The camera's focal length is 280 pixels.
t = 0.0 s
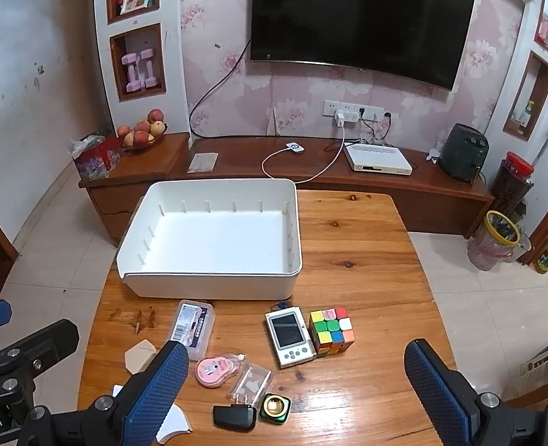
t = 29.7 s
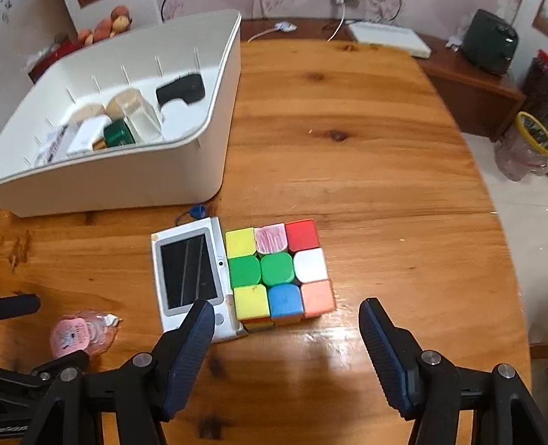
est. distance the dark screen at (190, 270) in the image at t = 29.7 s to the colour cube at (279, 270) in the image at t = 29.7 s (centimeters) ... 7.0
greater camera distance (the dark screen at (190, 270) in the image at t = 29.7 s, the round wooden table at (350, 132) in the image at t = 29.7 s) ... round wooden table
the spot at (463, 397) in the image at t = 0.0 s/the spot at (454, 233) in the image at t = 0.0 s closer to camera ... spot at (463, 397) in the image at t = 0.0 s
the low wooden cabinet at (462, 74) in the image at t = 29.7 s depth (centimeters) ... 82.5
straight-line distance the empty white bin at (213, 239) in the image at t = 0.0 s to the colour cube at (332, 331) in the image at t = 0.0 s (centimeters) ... 30.6
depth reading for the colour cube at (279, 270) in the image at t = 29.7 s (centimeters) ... 14.6
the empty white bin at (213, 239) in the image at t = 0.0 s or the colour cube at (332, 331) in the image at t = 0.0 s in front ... colour cube
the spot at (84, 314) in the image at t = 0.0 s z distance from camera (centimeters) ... 108.6
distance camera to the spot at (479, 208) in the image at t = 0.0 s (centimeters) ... 130.6
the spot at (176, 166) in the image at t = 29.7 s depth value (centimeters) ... 17.4
